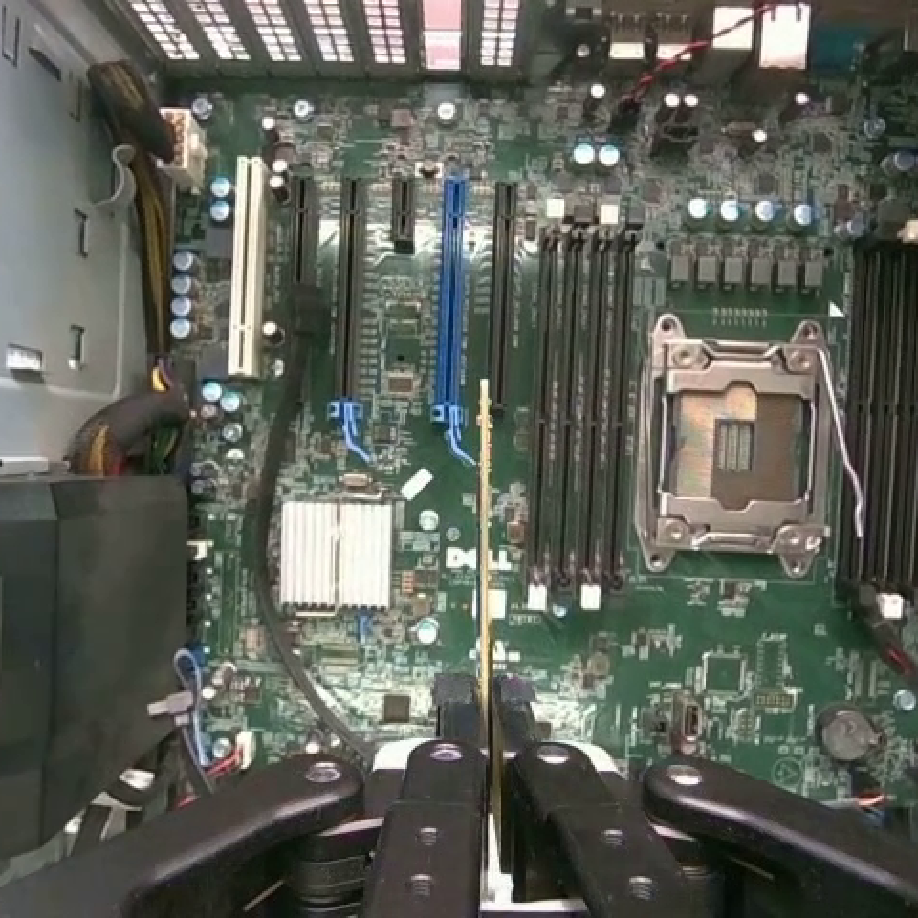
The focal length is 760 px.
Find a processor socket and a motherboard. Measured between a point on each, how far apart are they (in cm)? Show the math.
Processor socket: at (739, 425), depth ≈ 30.1 cm
Motherboard: at (700, 282), depth ≈ 29.8 cm
Offset across the image ≈ 5.9 cm
Depth offset = 30.1 - 29.8 = 0.3 cm
Straight-line distance = √(offset across the image² + depth offset²) = √(5.9² + 0.3²) = 5.9 cm
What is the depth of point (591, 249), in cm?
30.1
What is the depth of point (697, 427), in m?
0.302
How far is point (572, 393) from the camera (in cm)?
30.3
